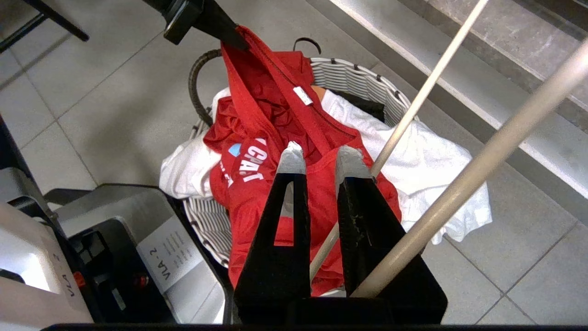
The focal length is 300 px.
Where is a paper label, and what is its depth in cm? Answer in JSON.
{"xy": [168, 251], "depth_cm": 52.8}
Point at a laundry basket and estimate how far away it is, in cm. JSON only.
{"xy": [342, 76], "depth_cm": 48.8}
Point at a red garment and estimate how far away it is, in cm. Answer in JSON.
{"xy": [266, 118], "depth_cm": 39.8}
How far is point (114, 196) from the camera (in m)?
0.583
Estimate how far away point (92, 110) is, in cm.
94.7
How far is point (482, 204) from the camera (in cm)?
37.1
